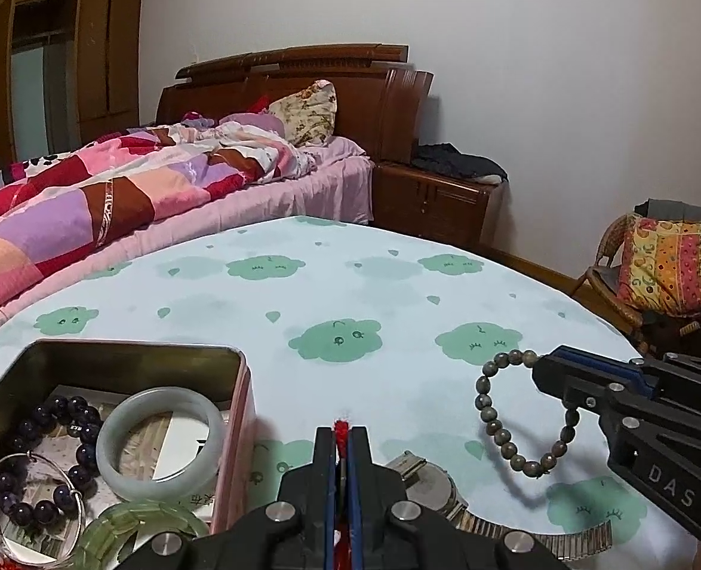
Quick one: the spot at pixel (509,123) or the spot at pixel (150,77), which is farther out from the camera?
the spot at pixel (150,77)
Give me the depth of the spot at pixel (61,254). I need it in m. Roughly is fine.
approx. 0.6 m
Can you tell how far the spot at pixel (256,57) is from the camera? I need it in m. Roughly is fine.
approx. 1.9 m
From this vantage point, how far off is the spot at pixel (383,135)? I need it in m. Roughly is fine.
approx. 1.6 m
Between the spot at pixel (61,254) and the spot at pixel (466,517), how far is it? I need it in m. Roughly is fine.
approx. 0.9 m
